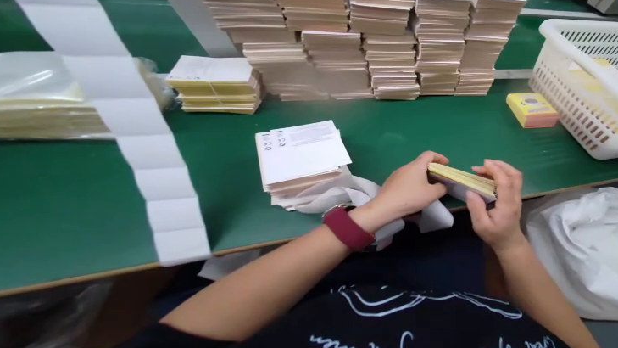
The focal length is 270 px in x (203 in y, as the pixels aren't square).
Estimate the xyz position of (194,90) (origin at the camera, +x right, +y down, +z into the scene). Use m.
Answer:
(-0.144, -0.153, 0.456)

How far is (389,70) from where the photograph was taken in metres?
0.396

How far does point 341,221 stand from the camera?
0.295 meters

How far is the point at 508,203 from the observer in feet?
0.816

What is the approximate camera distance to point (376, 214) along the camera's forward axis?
0.285m

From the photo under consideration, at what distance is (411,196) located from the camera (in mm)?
278

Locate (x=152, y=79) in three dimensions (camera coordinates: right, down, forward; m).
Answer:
(-0.198, -0.176, 0.485)

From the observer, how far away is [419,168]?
301 mm

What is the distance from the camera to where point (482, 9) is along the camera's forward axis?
26.1 cm

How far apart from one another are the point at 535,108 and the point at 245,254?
554 mm

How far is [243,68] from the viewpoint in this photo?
44.6 centimetres

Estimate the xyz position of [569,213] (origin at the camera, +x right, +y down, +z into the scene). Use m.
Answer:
(0.399, 0.101, 0.324)

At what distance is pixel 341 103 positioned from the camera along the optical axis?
0.486m
